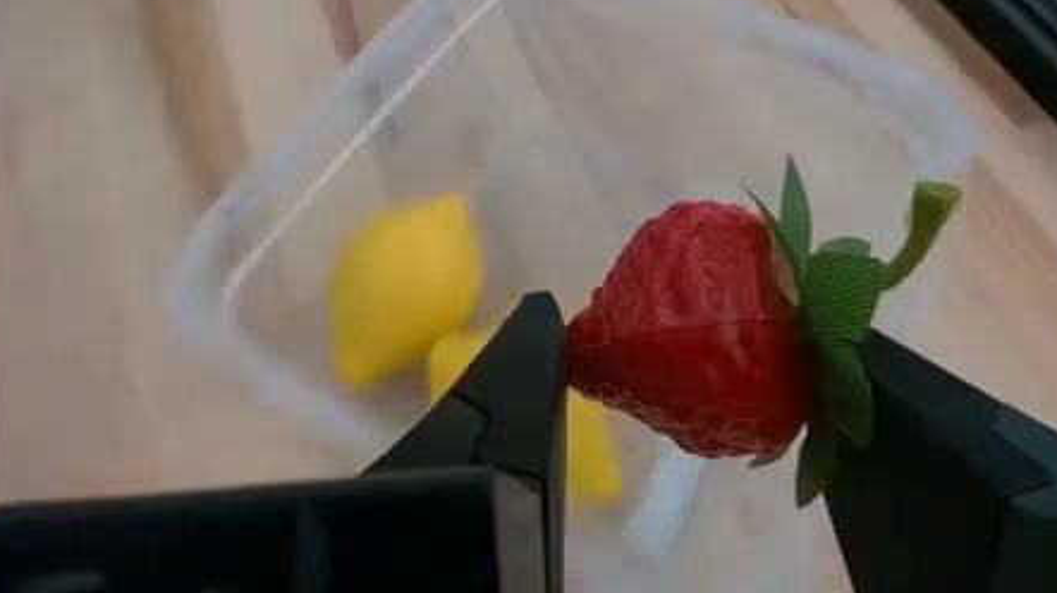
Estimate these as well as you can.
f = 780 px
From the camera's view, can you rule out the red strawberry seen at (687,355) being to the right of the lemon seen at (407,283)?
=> no
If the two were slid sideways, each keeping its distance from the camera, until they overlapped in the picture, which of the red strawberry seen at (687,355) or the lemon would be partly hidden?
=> the lemon
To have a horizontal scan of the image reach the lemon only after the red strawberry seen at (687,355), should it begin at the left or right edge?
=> right
